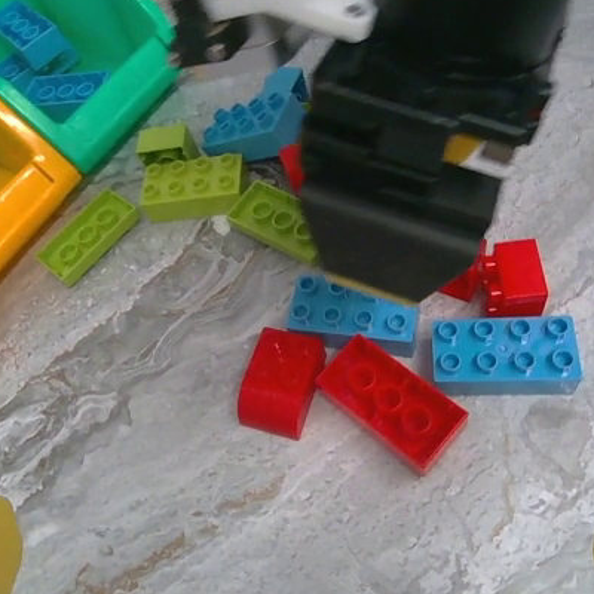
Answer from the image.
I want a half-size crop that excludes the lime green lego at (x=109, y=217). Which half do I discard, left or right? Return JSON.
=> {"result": "left"}
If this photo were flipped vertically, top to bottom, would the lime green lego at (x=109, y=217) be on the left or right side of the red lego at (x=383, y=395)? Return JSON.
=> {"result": "left"}
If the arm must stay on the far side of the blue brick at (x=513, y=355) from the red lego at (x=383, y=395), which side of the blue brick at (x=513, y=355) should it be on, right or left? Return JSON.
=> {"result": "right"}
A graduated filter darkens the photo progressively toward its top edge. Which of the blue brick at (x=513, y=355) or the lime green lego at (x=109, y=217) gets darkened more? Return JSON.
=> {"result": "the lime green lego"}
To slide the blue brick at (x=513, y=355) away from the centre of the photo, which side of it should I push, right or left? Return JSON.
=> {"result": "left"}
